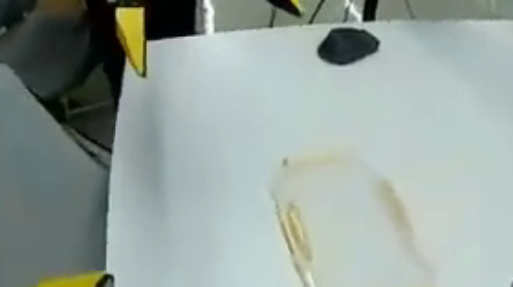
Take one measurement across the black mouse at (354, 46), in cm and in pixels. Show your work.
True size ≈ 9.6 cm
Edge pixels: (317, 46), (378, 46)
Apparent size = 378 − 317 = 61 px
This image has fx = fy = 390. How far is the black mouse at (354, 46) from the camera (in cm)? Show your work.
Distance from the camera = focal length × true size / apparent size = 390 × 9.6 / 61 = 61.4 cm
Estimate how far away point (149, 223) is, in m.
0.324
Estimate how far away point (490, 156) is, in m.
0.433
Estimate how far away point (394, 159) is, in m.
0.418
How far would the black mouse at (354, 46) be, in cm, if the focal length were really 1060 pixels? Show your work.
Distance from the camera = focal length × true size / apparent size = 1060 × 9.6 / 61 = 166.8 cm
